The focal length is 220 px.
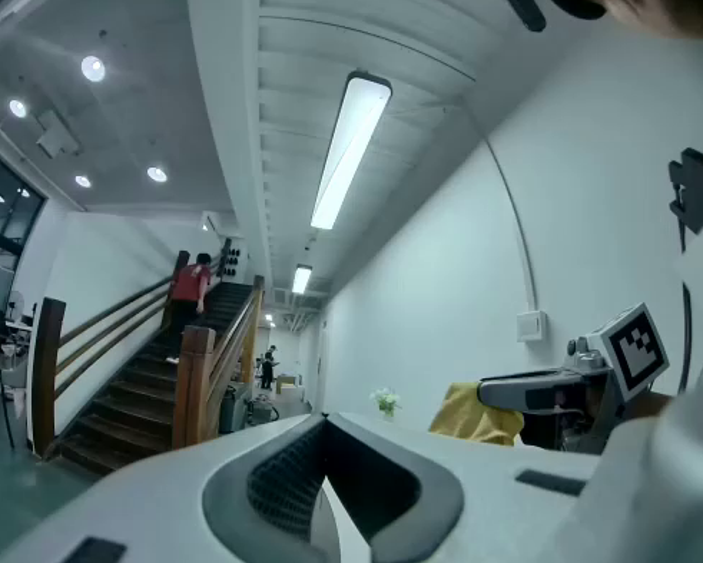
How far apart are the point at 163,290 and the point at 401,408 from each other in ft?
11.28

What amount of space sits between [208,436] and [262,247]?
2115 millimetres

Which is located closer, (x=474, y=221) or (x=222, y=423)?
(x=474, y=221)

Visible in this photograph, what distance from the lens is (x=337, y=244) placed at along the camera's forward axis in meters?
2.77

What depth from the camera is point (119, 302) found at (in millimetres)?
1569

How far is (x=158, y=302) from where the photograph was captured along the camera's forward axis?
7.788 feet

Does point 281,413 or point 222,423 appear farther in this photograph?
point 281,413

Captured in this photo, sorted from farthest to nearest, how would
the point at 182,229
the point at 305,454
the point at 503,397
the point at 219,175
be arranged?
the point at 219,175, the point at 182,229, the point at 503,397, the point at 305,454

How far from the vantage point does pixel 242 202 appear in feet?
5.40

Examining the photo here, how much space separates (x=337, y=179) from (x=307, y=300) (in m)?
3.81

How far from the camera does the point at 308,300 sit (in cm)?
482.8

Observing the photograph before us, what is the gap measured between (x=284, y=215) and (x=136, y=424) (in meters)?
2.52

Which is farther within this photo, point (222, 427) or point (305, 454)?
point (222, 427)

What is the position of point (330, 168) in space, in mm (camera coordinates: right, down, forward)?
(-110, -652, 1183)

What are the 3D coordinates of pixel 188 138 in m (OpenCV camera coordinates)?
(-2.847, -2.756, 2.964)

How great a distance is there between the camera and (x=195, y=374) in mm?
962

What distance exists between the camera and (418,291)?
1304 millimetres

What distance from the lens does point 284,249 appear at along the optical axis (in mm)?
2946

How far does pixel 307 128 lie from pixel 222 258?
15.348 feet

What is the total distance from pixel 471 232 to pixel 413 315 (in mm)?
592

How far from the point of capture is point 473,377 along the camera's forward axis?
2.552 ft

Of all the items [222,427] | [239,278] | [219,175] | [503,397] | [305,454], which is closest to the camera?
[305,454]

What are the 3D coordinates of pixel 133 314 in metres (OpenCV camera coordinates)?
(-2.610, 0.324, 1.817)
